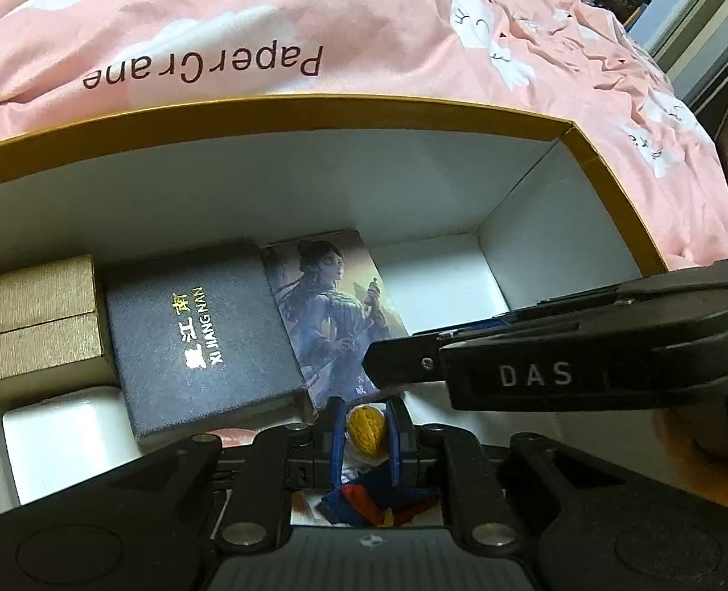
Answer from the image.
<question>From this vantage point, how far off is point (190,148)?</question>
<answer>13 centimeters.</answer>
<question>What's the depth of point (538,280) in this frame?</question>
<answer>24 centimeters.</answer>
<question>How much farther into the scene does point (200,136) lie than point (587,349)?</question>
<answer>3 centimeters.</answer>
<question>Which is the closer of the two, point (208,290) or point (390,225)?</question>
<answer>Point (208,290).</answer>
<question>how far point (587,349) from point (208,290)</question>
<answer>15 centimeters.</answer>
